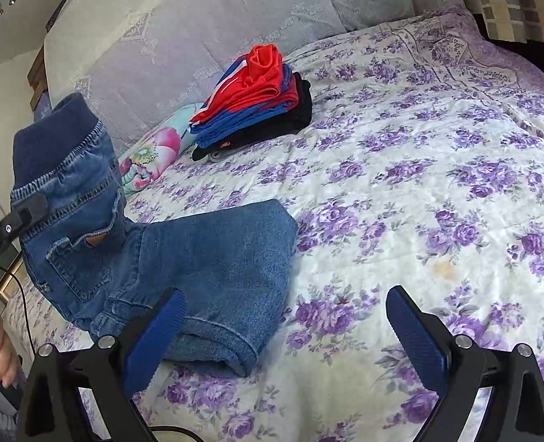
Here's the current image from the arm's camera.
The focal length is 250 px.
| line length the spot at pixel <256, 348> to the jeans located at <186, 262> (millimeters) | 119 |
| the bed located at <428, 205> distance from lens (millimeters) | 174 |
